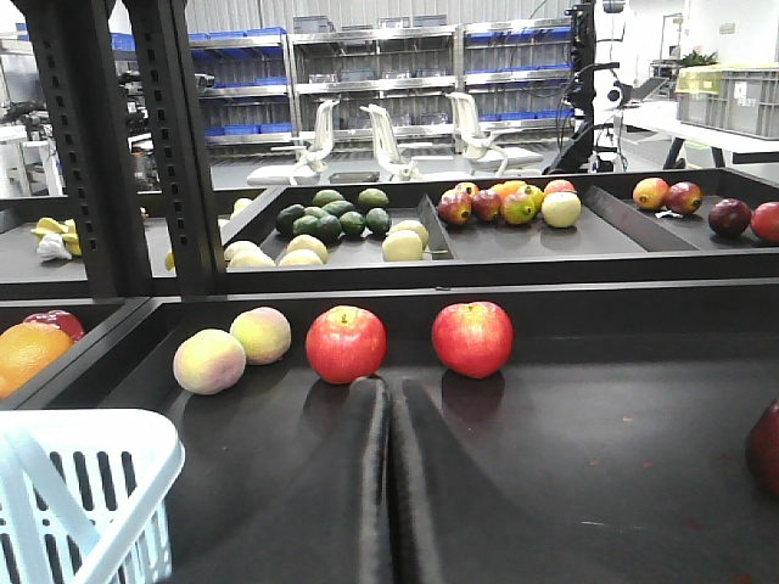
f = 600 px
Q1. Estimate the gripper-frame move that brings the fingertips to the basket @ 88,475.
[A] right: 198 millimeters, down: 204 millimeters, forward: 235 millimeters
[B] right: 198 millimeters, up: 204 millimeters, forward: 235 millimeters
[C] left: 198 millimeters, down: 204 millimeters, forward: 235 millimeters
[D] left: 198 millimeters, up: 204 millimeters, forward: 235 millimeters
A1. C

